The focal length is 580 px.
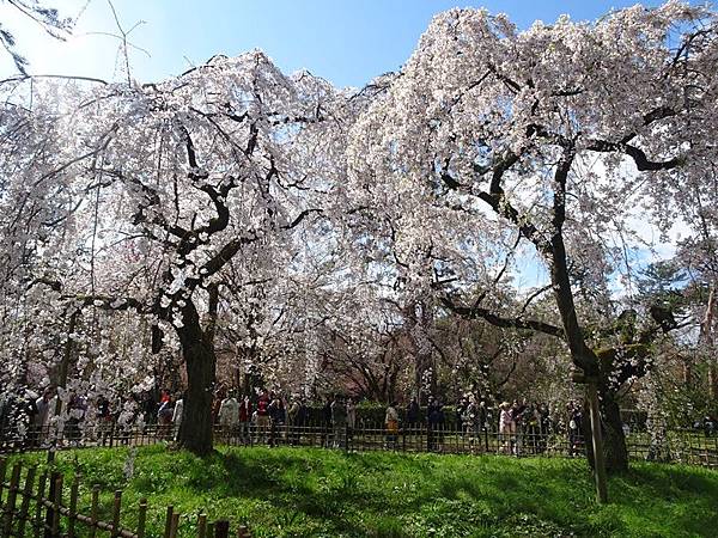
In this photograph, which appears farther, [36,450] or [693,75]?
[36,450]

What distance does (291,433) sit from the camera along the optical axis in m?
13.1

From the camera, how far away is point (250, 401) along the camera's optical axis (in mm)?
17469

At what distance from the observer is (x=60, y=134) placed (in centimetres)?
594

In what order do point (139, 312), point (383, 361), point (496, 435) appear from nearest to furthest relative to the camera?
point (139, 312) → point (496, 435) → point (383, 361)

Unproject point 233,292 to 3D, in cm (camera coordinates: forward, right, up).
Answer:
(947, -204, -38)

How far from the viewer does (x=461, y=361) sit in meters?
15.9

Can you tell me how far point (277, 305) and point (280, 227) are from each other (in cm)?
546

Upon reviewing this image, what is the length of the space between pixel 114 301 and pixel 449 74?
566 centimetres

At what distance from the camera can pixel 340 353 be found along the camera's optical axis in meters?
24.3

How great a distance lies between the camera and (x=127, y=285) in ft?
27.3

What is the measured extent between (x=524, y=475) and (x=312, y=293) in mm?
6208

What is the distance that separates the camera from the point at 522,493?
8.06 metres

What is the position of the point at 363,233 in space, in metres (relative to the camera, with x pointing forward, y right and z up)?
(10.80, 0.08, 0.66)

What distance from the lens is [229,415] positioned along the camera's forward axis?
13555 mm

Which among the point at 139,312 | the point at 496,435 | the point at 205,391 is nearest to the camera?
the point at 139,312

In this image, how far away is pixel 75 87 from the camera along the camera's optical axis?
7.09m

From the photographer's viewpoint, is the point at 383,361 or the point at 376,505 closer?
the point at 376,505

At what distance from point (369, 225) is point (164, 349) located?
16.4ft

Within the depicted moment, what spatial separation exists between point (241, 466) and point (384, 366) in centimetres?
1680

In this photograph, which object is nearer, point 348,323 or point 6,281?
point 6,281

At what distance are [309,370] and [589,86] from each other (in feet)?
37.8

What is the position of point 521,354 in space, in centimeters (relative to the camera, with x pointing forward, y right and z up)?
(2381, 666, -351)
